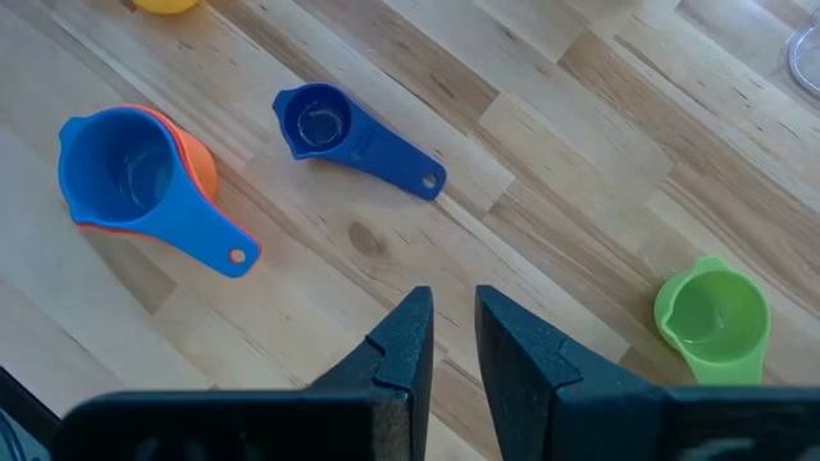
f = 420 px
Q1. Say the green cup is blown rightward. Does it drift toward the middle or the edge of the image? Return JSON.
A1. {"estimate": "the edge"}

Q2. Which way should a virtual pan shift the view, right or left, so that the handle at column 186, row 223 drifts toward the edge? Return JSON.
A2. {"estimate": "right"}

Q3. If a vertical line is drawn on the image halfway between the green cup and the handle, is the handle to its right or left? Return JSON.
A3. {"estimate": "left"}

